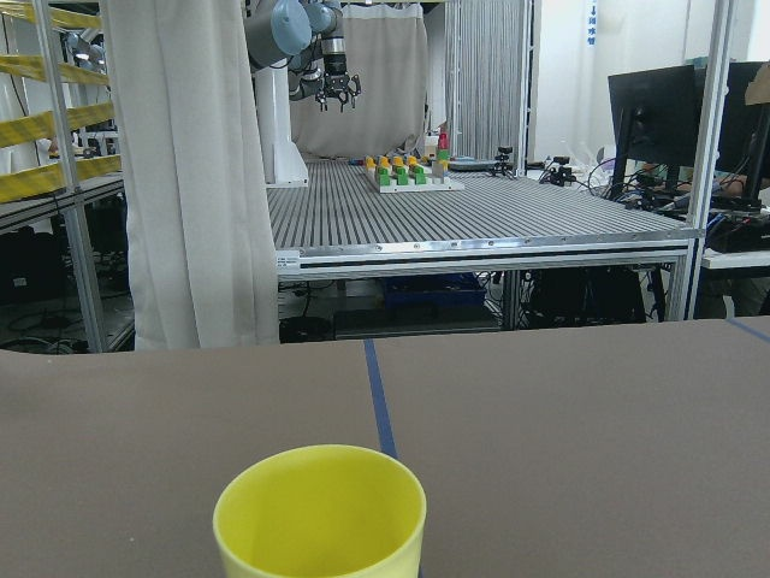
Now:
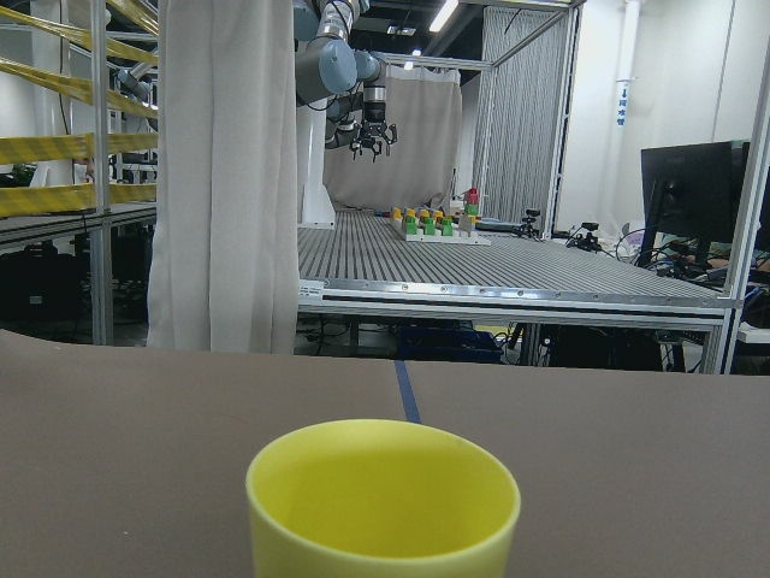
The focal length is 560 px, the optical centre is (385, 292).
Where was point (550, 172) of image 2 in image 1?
[520, 107]
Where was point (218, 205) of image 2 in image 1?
[186, 187]
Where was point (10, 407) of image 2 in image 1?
[14, 430]
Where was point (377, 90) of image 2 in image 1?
[335, 42]
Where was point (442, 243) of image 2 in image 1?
[415, 192]
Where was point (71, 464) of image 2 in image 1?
[77, 481]
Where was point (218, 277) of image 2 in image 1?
[195, 258]
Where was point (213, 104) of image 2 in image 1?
[167, 85]
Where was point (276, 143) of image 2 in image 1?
[236, 119]
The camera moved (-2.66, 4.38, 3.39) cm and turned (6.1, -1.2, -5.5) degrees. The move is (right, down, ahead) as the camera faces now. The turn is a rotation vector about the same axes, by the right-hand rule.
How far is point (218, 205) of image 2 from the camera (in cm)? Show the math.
Match in image 1: (186, 187)
Lens distortion: small
Without the rotation = (186, 187) rotated by (-6.1, 1.2, 5.5) degrees = (210, 231)
Parallax in y = 231 - 205 = 26 px
Pixels from centre = 231 - 292 = -61 px
Depth = (focal length * move down - pixels from centre * move ahead) / parallax = (560 * 4.38 - (-61) * 3.39) / 26 = (2452.8 - (-206.79)) / 26 = 2659.59 / 26 = 102.3 cm
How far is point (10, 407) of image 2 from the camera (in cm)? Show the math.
Match in image 1: (14, 430)
Lens distortion: small
Without the rotation = (14, 430) rotated by (-6.1, 1.2, 5.5) degrees = (6, 456)
Parallax in y = 456 - 407 = 49 px
Pixels from centre = 456 - 292 = 164 px
Depth = (focal length * move down - pixels from centre * move ahead) / parallax = (560 * 4.38 - 164 * 3.39) / 49 = (2452.8 - 555.96) / 49 = 1896.84 / 49 = 38.7 cm
